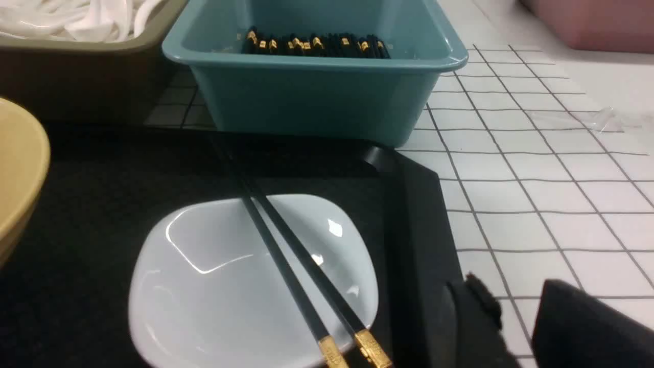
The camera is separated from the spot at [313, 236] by 11.3 in.
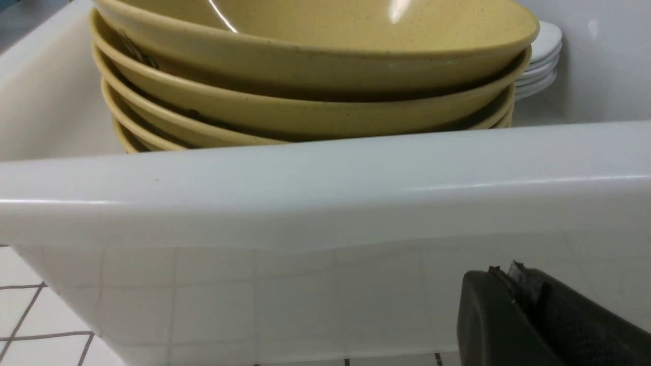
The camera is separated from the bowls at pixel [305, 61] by 6.0 in.
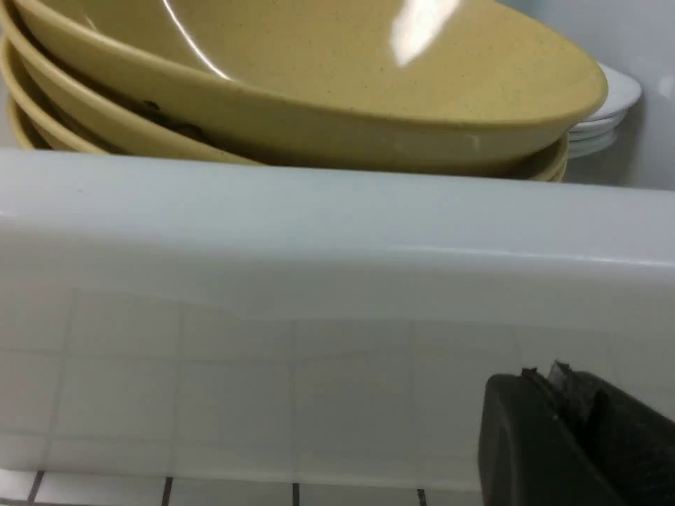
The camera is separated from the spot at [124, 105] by 6.7 in.
